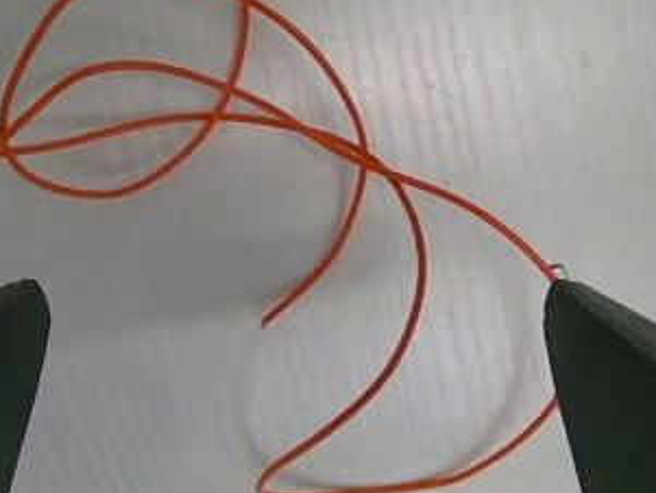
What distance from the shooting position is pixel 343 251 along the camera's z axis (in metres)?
0.211

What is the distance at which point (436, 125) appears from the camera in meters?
0.209

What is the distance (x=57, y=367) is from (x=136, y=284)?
0.090 feet

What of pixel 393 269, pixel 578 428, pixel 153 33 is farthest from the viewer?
pixel 393 269

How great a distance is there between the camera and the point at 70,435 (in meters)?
0.208

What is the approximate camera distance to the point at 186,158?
0.657 ft

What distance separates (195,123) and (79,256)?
4.2cm

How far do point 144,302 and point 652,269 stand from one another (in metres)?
0.131

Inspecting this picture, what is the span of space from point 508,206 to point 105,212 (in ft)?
0.325

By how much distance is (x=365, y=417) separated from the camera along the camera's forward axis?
22.1cm

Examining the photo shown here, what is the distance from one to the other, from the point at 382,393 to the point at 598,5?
0.364 ft

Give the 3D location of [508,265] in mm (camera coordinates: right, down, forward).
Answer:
(46, 5, 219)

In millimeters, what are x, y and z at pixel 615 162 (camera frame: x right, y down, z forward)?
(73, -22, 219)

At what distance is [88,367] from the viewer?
0.675 feet

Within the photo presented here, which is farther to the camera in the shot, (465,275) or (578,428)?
(465,275)

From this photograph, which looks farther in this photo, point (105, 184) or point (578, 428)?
point (105, 184)

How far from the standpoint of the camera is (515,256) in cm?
21.9

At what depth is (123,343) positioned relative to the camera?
0.206 meters

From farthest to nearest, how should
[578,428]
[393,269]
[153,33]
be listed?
[393,269] → [153,33] → [578,428]

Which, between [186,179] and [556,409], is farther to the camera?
[556,409]

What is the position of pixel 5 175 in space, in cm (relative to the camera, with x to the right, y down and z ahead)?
(-7.4, -1.6, 19.4)

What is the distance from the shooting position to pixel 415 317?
0.670ft

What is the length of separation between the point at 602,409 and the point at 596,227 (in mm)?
104
